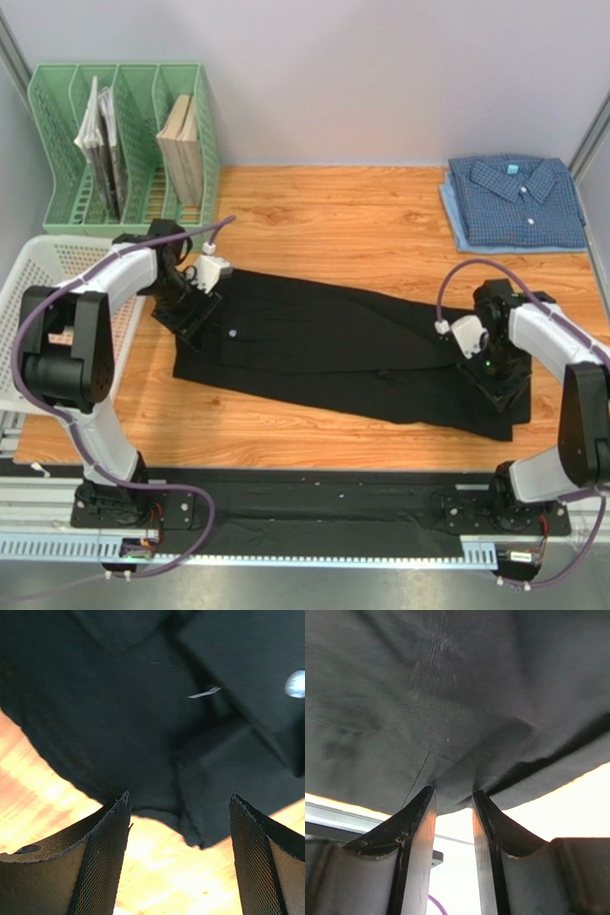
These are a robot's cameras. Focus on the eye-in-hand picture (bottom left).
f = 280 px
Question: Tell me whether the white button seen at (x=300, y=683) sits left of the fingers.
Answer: no

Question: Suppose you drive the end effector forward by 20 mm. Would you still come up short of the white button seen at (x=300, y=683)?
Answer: yes

